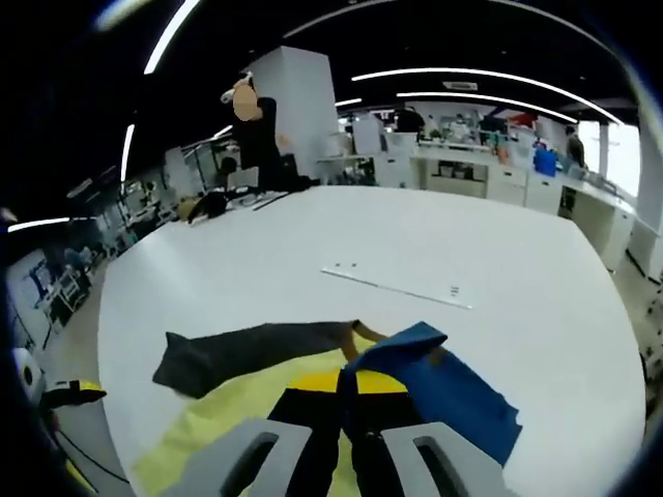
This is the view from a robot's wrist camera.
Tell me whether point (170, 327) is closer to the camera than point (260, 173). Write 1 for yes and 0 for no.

1

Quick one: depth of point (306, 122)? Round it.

~243 cm.

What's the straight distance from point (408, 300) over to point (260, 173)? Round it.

~149 cm.

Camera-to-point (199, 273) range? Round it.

~52 cm.

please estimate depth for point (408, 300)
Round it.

~34 cm.

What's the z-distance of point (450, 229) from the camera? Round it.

~53 cm.

